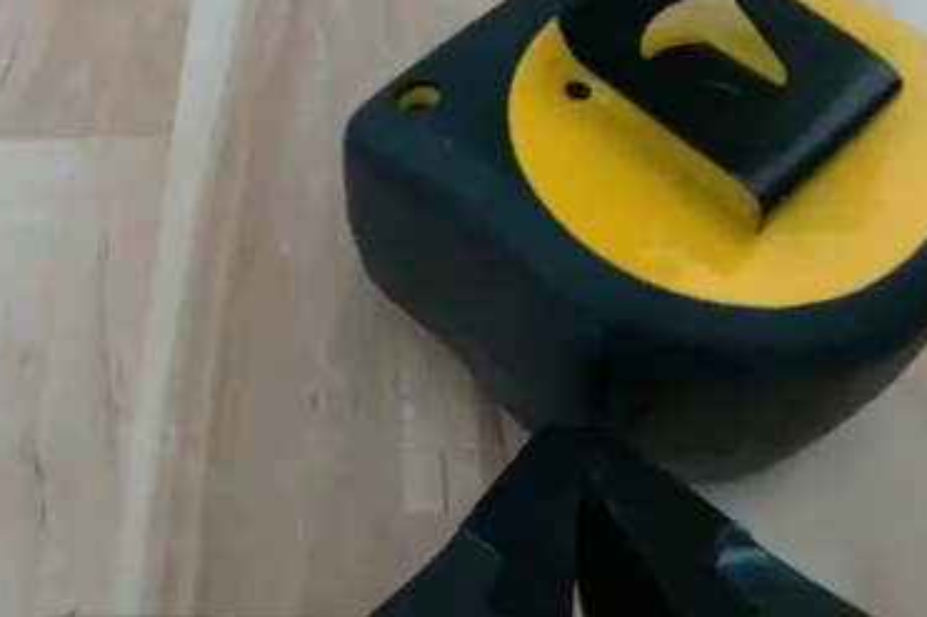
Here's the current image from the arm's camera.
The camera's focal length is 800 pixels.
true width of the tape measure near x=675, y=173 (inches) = 2.9
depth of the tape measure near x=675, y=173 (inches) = 3.9
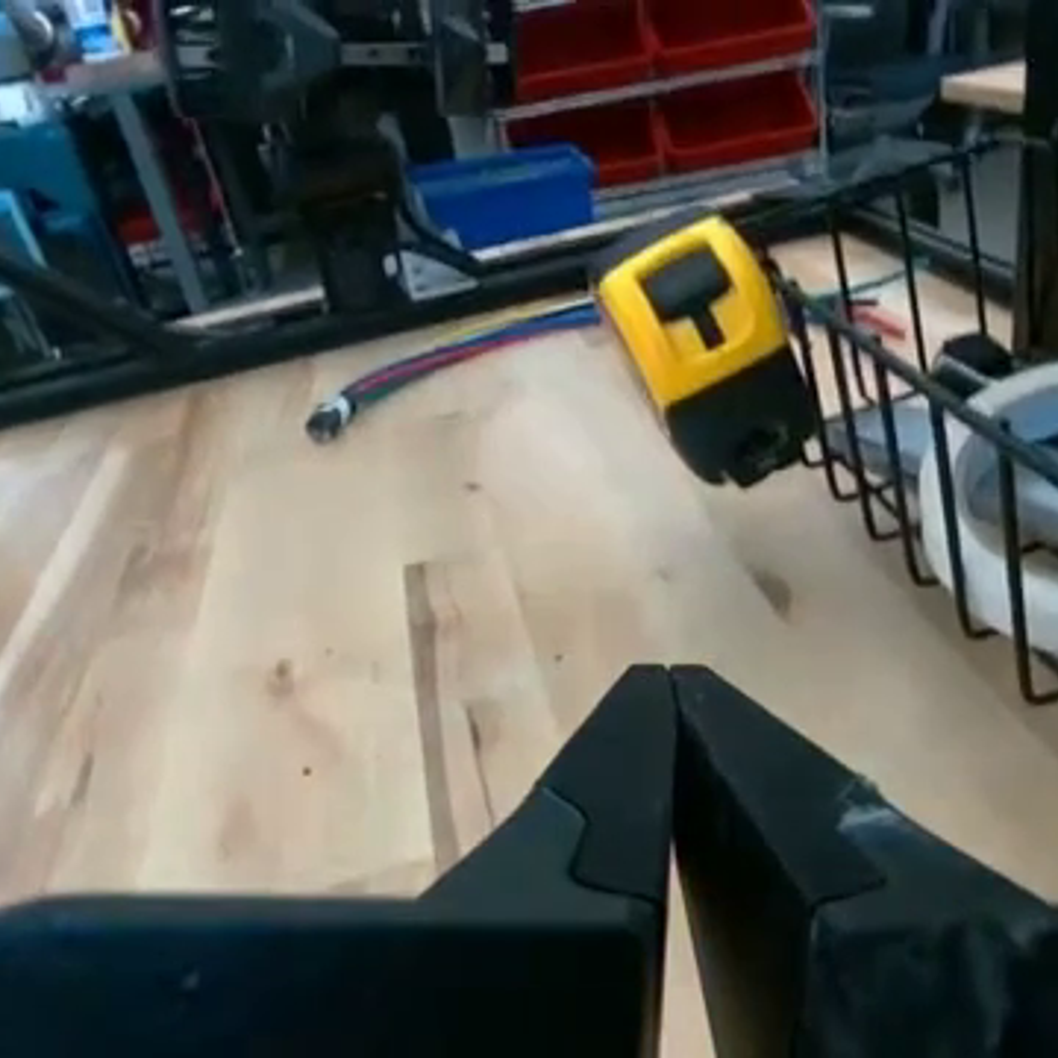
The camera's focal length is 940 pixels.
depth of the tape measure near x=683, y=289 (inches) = 11.5
